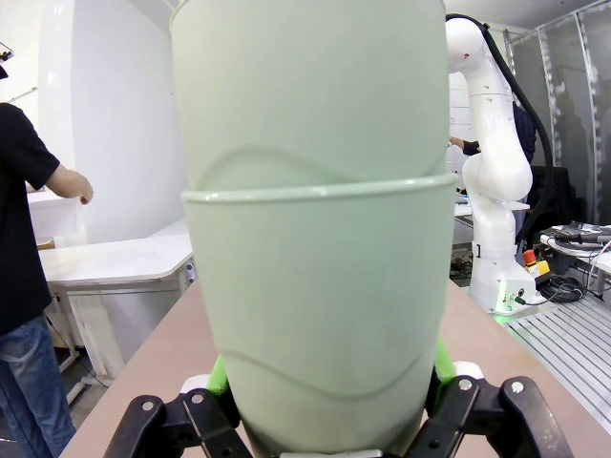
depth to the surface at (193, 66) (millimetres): 65
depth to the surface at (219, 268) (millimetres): 76
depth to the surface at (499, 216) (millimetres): 755
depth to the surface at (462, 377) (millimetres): 95
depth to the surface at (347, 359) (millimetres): 76
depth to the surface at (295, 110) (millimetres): 61
